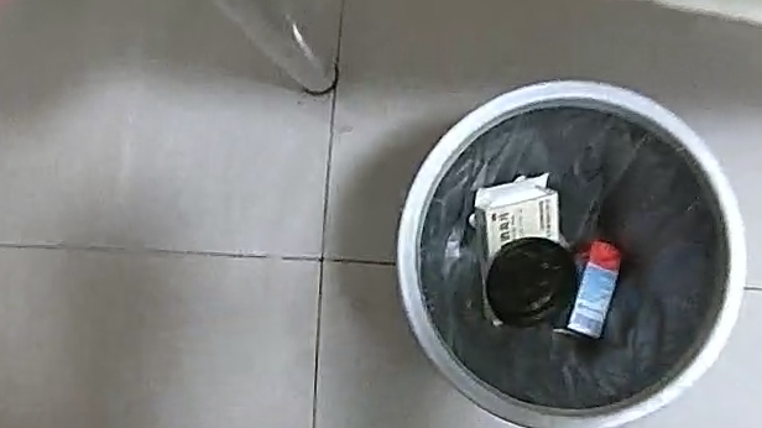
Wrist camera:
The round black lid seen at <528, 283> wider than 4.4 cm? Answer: yep
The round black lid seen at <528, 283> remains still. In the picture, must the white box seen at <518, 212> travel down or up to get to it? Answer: down
